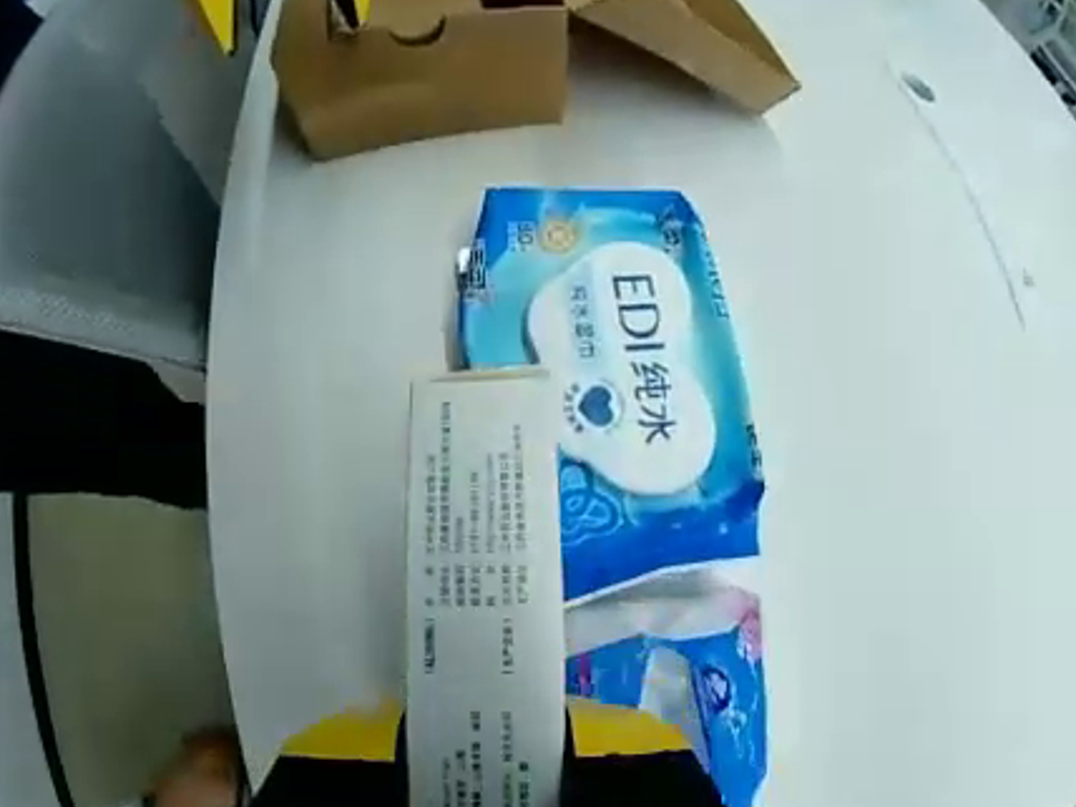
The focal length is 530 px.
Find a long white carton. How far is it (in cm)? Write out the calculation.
Location: (483, 659)
Edges: (408, 669), (564, 669)
Size in the image = 564 − 408 = 156 px
Real size ≈ 2.7 cm
Distance from the camera = focal length × real size ÷ size in the image = 530 × 2.7 ÷ 156 = 9.2 cm
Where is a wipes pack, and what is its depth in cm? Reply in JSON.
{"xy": [619, 395], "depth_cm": 20.5}
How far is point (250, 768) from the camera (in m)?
0.23
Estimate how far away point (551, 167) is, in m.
0.27
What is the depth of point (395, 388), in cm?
25.2
